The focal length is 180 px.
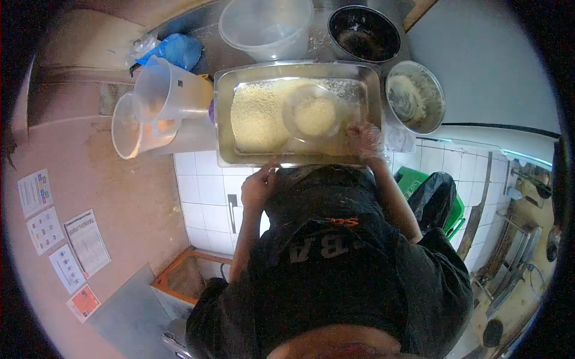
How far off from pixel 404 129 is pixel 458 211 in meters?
0.894

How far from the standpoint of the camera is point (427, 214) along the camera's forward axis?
84.2 centimetres

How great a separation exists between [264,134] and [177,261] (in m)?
1.884

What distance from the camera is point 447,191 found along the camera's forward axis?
0.752 m

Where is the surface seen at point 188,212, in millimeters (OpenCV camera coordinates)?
(-1100, 323, 1858)

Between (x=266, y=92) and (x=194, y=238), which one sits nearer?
(x=266, y=92)

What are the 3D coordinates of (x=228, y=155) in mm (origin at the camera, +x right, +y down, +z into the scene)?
(-192, -96, 594)

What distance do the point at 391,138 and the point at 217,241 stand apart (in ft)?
6.313

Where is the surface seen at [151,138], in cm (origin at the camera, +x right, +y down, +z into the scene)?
(-58.2, -19.8, 62.4)

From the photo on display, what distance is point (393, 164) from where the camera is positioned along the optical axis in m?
1.403

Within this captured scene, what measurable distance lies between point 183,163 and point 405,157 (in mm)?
2132

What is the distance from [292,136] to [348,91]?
0.253m

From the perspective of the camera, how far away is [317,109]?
0.515m

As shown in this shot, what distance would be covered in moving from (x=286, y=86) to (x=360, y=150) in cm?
33.0

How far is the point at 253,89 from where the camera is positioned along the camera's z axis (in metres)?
0.583

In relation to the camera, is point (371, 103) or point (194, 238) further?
point (194, 238)

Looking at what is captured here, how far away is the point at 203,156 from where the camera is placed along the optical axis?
1.617 metres

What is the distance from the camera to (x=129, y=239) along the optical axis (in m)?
1.070

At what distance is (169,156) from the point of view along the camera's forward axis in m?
1.639

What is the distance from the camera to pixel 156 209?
145.6cm
